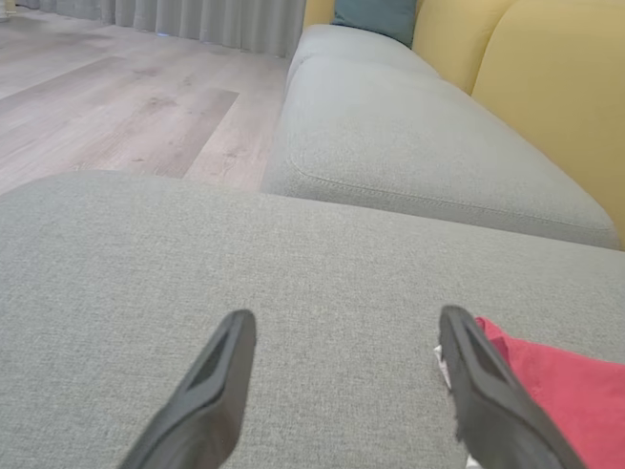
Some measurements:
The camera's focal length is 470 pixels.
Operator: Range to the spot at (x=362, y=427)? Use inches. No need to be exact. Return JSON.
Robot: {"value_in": 9}
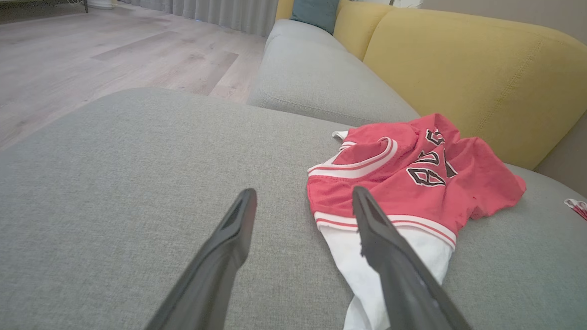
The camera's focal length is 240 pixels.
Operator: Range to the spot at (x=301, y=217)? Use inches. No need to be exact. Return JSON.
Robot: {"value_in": 9}
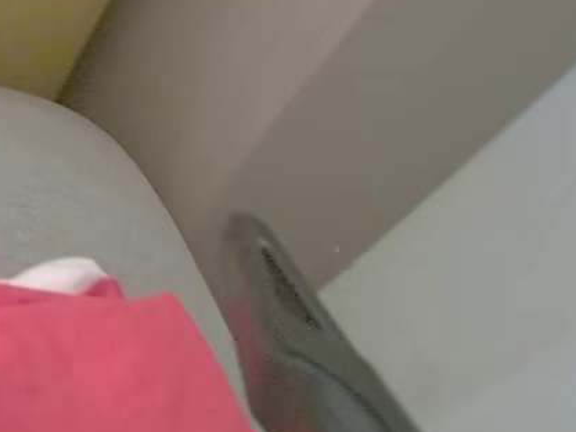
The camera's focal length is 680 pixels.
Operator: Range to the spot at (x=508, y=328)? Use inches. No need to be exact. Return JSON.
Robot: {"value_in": 25}
